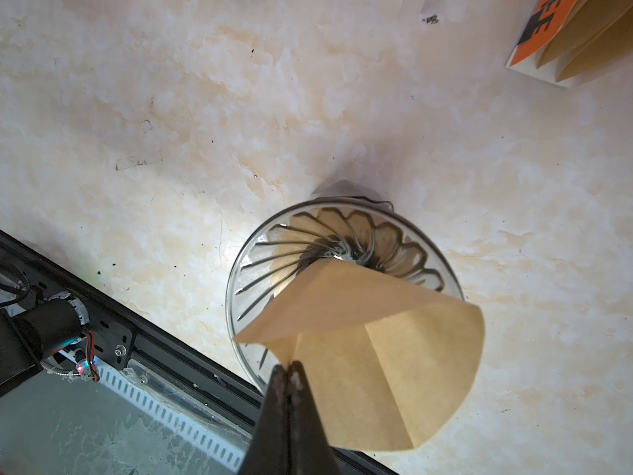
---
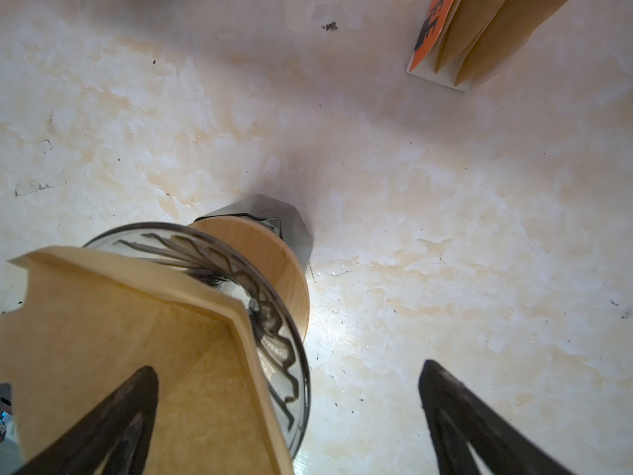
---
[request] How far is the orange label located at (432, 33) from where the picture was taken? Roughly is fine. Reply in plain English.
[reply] Depth: 191 mm.
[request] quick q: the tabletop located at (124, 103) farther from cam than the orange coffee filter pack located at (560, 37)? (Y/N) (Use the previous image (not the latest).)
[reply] Y
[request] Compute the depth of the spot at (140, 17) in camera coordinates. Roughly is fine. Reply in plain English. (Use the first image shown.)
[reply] Roughly 259 mm from the viewpoint.
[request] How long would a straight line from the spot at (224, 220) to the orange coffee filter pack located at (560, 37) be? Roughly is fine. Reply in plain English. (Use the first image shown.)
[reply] approx 321 mm
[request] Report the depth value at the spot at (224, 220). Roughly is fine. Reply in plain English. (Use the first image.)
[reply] Looks like 298 mm.
